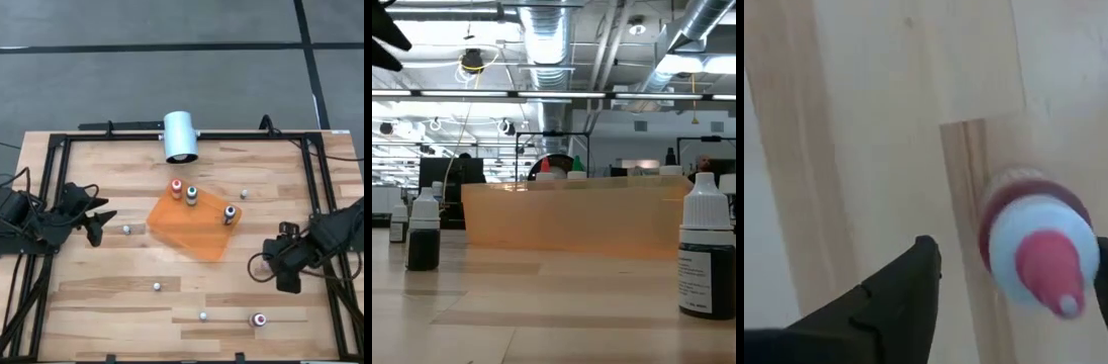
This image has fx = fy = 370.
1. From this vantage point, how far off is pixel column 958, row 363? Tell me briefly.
It's about 7.7 inches away.
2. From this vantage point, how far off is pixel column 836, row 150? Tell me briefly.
It's about 7.7 inches away.
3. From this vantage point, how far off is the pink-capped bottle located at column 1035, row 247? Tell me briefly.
It's about 3.2 inches away.
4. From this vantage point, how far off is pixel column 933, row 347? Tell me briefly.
It's about 7.8 inches away.
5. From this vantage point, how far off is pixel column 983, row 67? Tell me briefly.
It's about 7.0 inches away.
